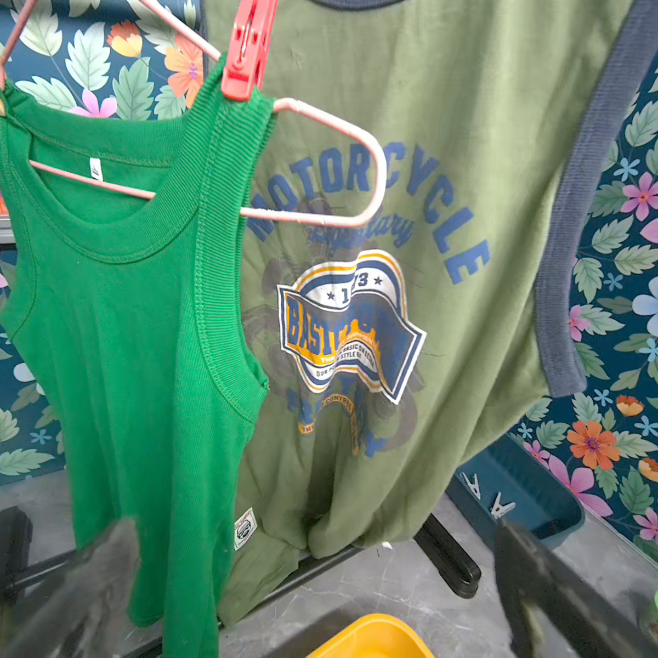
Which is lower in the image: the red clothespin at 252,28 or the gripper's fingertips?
The gripper's fingertips.
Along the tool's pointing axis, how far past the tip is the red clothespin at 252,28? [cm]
14.2 cm.
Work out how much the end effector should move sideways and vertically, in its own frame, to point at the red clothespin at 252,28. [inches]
Left: 1.2 in, then up: 5.0 in.
